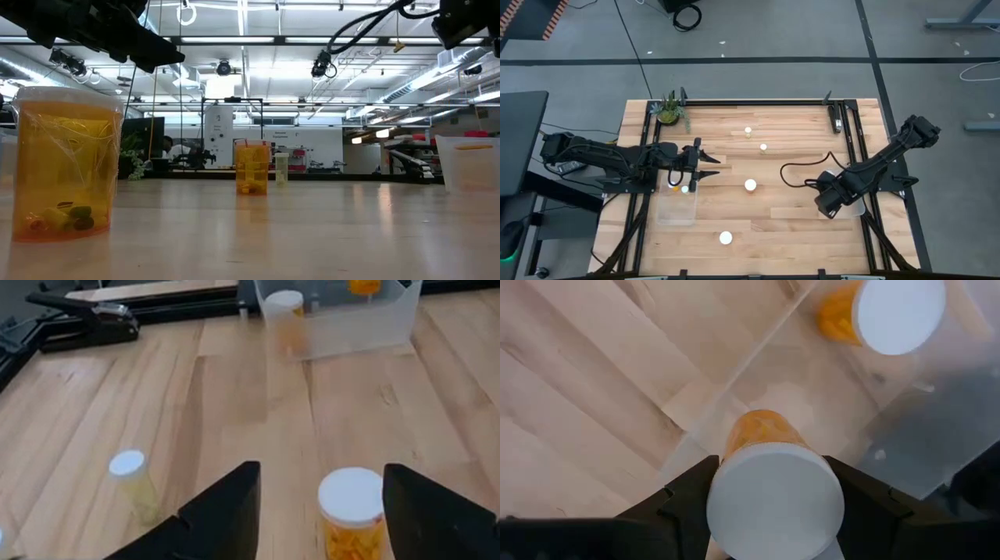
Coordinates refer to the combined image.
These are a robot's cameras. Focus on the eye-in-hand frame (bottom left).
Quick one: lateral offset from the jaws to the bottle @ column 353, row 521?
right: 2.7 cm
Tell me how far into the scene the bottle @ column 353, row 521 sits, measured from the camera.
25.3 cm
